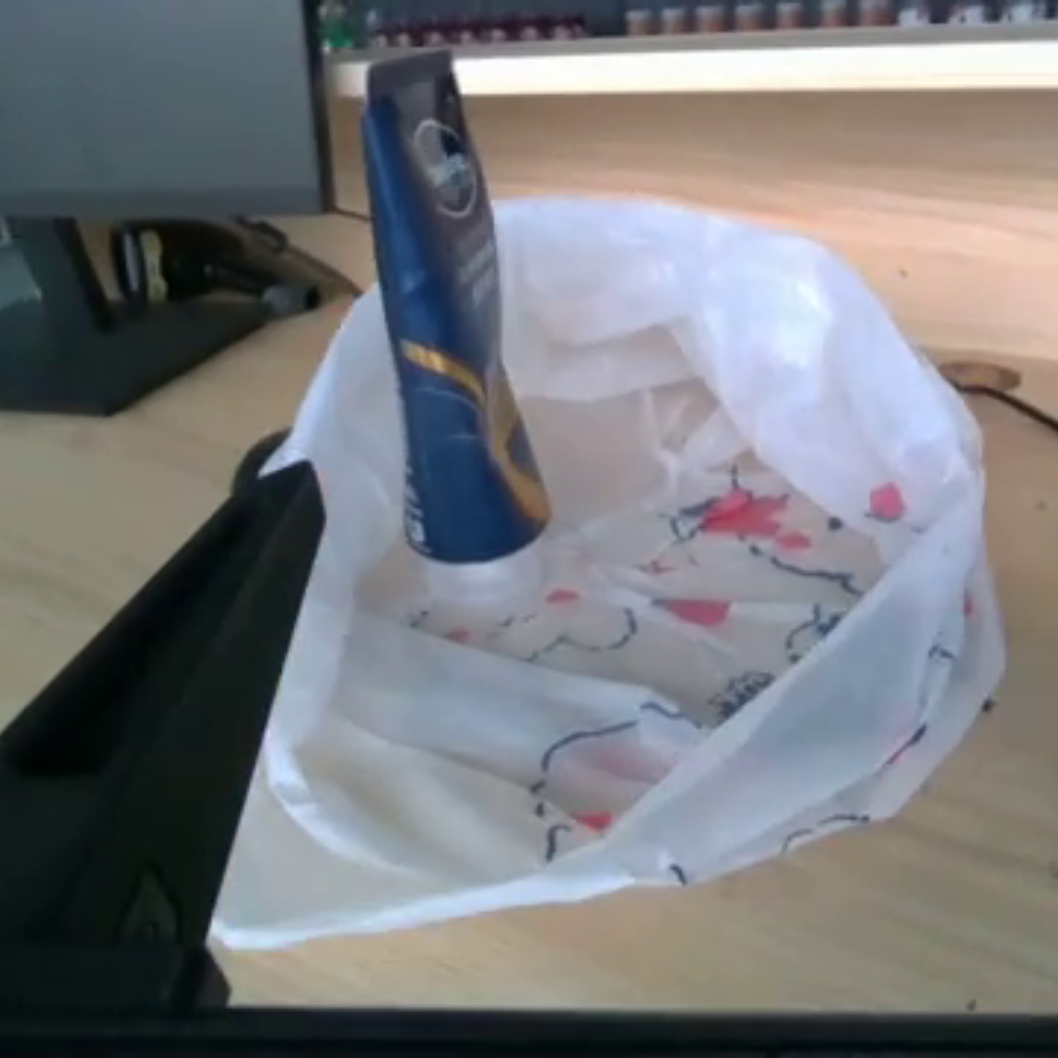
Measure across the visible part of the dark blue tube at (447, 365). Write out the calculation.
Actual size: about 17.3 cm
Edges: (390, 61), (485, 563)
Apparent size = sqrt((485 - 390)^2 + (563 - 61)^2) = 511 px
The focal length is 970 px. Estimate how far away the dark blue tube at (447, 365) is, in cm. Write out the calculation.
Distance from the camera = focal length * actual size / apparent size = 970 * 17.3 / 511 = 32.8 cm
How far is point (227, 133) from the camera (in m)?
0.560
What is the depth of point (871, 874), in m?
0.270
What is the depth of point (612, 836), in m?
0.251
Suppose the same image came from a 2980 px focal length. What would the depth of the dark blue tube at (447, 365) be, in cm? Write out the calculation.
Distance from the camera = focal length * actual size / apparent size = 2980 * 17.3 / 511 = 100.9 cm
